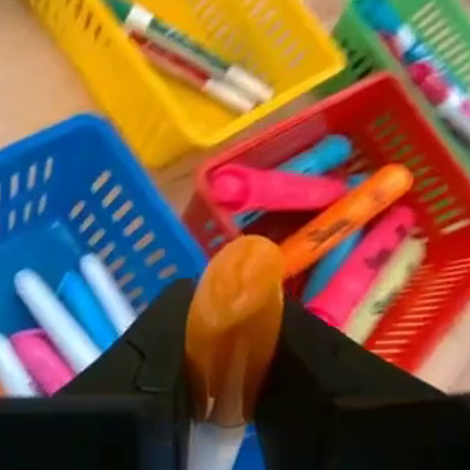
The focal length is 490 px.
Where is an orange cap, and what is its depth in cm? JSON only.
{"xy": [220, 391], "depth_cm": 7.6}
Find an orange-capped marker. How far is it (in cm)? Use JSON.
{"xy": [235, 303], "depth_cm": 7.2}
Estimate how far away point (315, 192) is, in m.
0.231
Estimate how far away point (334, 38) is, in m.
0.285
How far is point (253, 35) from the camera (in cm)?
26.8
